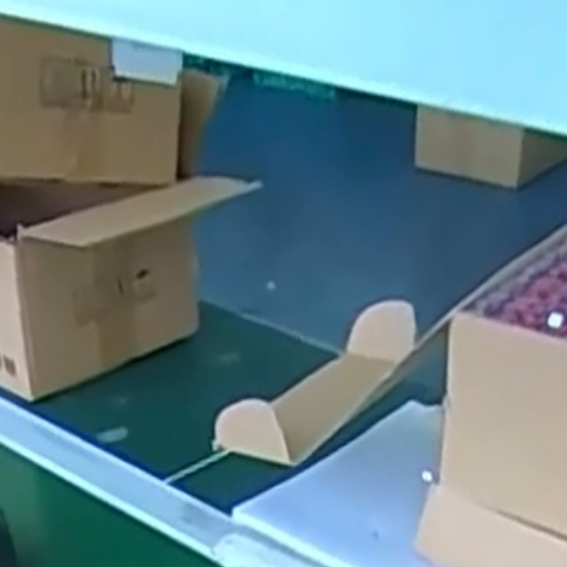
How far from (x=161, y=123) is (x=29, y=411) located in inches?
11.59

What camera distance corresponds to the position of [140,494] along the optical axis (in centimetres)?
104.4

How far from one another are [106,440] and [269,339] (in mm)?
241

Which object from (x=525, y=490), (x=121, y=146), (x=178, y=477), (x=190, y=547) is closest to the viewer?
(x=525, y=490)

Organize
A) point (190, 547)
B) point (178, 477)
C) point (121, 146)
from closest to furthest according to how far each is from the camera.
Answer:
point (190, 547) < point (178, 477) < point (121, 146)

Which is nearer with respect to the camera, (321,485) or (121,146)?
(321,485)

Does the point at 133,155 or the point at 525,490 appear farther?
the point at 133,155

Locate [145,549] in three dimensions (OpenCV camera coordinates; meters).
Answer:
(-0.112, 0.215, 1.030)

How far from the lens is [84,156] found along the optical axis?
1159mm

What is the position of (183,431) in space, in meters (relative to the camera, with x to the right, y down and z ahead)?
(-0.096, 0.143, 1.229)

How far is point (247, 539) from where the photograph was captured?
957mm

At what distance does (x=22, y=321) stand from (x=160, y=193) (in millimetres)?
193

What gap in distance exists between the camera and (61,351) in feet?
4.116

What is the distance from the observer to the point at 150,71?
3.761ft

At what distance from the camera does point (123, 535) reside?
103.5 cm

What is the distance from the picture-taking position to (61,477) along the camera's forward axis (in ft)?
3.562

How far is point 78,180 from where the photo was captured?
1165 millimetres

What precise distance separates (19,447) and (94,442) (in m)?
0.070

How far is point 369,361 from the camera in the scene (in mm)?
1079

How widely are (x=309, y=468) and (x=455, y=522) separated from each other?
198 millimetres

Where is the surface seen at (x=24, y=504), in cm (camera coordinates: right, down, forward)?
(-22.9, 19.5, 113.0)

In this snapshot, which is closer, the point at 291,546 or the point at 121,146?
the point at 291,546

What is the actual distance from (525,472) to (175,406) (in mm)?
478
